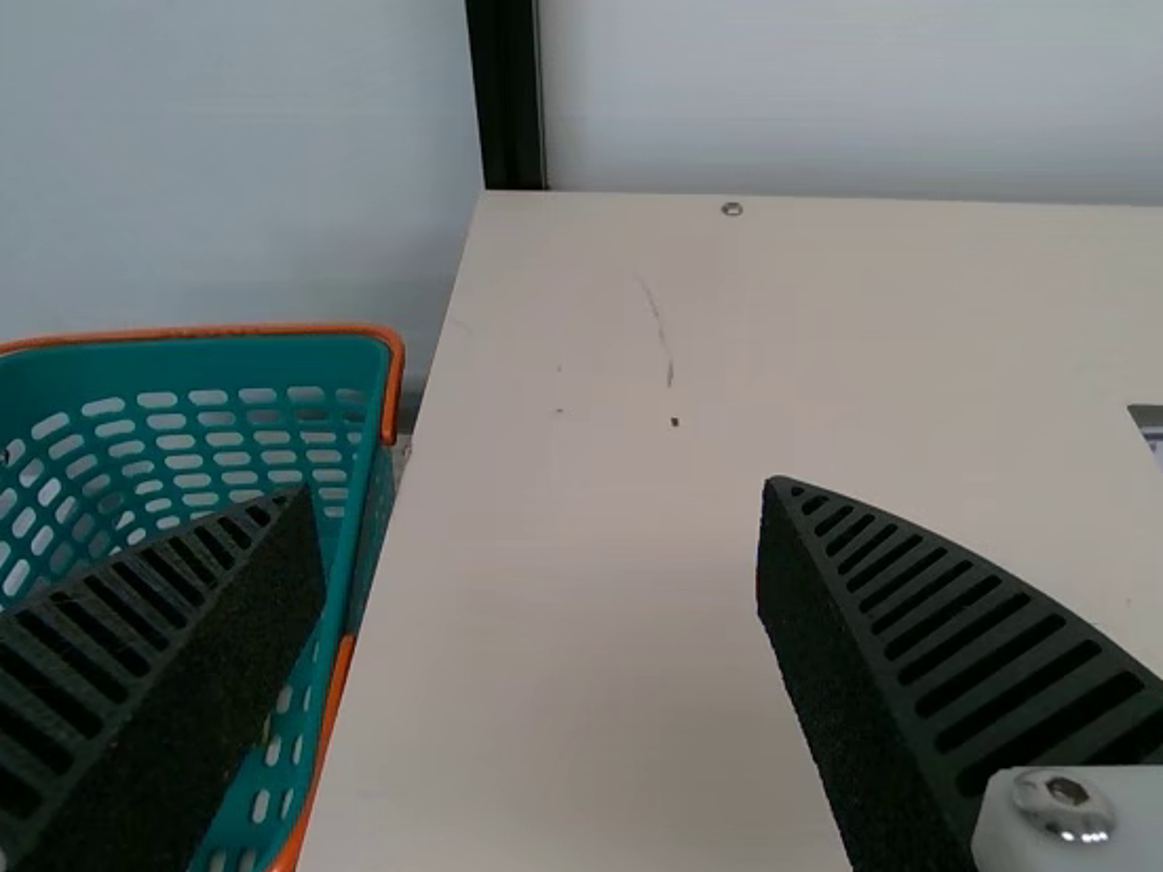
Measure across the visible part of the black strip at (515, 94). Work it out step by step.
True size ≈ 3.9 cm
Endpoints: (475, 96), (539, 93)
Apparent size = sqrt((539 - 475)^2 + (96 - 93)^2) = 64 px
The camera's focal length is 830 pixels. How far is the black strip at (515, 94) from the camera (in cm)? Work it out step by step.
Distance from the camera = focal length * true size / apparent size = 830 * 3.9 / 64 = 50.6 cm
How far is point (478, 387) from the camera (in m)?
0.42
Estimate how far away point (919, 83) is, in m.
0.53
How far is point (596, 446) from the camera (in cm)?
39.6
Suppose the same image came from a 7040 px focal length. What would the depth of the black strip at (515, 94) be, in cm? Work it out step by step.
Distance from the camera = focal length * true size / apparent size = 7040 * 3.9 / 64 = 429.0 cm
